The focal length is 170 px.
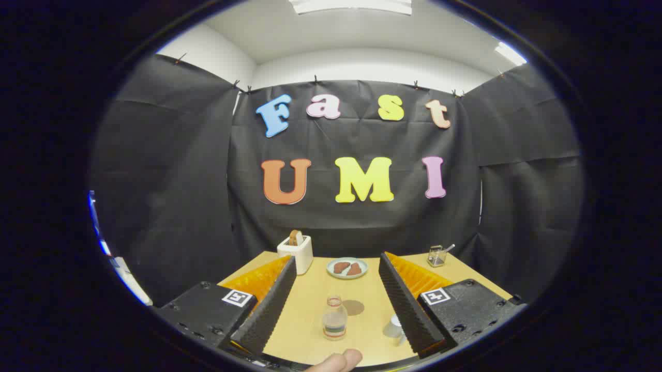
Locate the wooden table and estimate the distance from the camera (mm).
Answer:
(310, 310), 423 mm

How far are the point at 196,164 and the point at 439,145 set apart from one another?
159.0cm

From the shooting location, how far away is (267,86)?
3.635 feet

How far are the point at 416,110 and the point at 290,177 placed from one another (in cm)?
105.4

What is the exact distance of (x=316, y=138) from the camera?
102.9cm

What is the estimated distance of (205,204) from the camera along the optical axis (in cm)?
79.2

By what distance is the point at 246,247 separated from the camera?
3.265 feet

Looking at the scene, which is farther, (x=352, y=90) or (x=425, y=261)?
(x=352, y=90)

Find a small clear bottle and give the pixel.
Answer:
[334,318]

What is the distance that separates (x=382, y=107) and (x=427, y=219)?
3.049ft

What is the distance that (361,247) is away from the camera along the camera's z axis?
958 mm

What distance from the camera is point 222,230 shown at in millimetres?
889

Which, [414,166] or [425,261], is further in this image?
[414,166]

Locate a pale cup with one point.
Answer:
(394, 329)

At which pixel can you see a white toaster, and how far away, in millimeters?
(296, 252), 671 millimeters

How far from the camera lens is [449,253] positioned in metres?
0.80

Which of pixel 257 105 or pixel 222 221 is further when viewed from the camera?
pixel 257 105

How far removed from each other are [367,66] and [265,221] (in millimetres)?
1674

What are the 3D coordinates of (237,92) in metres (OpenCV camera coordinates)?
(-0.816, -0.947, 0.979)

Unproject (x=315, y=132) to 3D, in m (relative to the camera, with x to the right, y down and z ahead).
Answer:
(-0.131, -0.450, 1.031)

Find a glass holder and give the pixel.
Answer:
(437, 255)

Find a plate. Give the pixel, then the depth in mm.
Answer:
(347,268), 739 mm

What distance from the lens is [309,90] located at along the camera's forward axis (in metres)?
1.05
